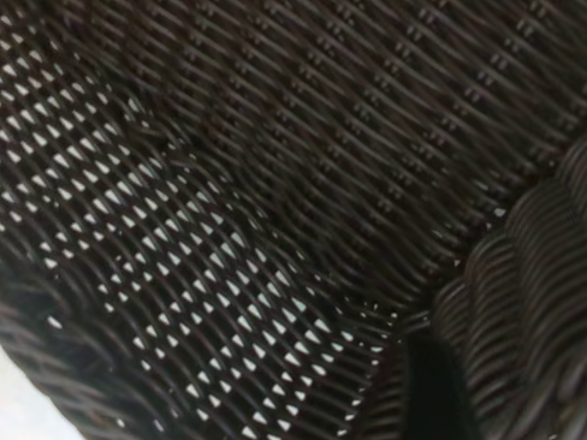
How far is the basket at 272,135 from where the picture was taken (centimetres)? It's roughly 26.7 cm from the lens.
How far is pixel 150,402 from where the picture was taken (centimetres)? It's roughly 20.5 cm from the lens.
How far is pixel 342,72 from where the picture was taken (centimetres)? It's roughly 24.7 cm from the lens.
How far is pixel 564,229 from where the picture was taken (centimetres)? It's roughly 19.4 cm from the lens.
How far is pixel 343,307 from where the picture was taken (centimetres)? It's roughly 26.2 cm from the lens.
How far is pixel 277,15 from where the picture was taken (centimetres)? It's roughly 25.3 cm from the lens.
